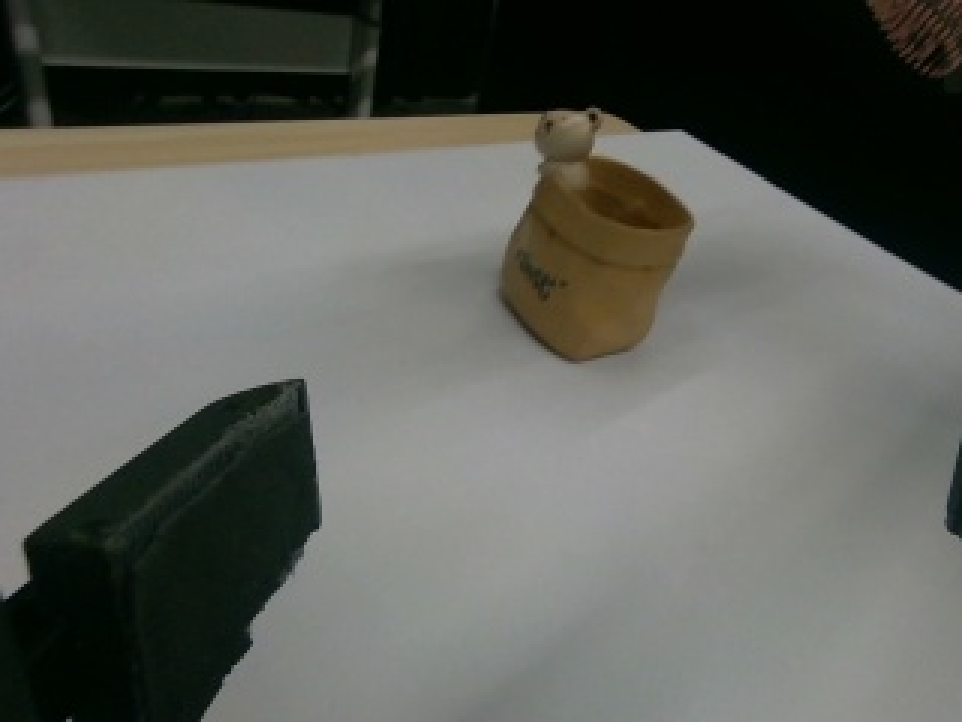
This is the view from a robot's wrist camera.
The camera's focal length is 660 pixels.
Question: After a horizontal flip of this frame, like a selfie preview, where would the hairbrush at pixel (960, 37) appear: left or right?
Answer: Left

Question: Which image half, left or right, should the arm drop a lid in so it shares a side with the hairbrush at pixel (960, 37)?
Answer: Right

